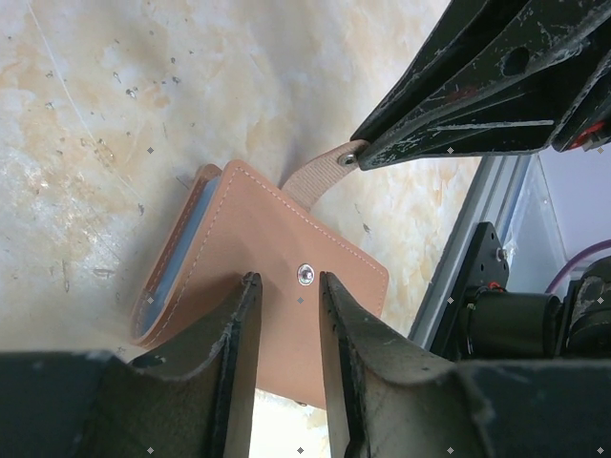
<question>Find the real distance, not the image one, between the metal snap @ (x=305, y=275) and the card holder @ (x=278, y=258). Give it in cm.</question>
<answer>1.6 centimeters</answer>
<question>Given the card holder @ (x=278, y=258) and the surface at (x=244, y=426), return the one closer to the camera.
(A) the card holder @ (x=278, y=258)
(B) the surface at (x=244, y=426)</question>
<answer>(B)</answer>
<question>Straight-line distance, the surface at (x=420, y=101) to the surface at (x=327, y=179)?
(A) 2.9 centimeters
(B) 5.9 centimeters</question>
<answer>(B)</answer>
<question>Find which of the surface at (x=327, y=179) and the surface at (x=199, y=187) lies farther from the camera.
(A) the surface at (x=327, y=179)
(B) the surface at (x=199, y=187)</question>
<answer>(A)</answer>
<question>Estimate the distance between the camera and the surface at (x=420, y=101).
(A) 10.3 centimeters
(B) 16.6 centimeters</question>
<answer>(B)</answer>
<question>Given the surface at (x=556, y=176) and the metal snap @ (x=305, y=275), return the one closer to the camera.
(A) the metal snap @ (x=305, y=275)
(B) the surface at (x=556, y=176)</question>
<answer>(A)</answer>
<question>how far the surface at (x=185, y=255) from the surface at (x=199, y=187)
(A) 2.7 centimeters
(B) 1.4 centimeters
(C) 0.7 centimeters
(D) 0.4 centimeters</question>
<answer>(A)</answer>
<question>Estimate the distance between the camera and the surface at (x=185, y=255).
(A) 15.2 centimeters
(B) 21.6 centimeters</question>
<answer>(A)</answer>
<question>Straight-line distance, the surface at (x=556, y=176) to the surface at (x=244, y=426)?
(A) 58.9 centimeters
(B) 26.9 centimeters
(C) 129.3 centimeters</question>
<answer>(A)</answer>
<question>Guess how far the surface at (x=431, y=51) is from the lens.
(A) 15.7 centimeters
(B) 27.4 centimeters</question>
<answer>(A)</answer>
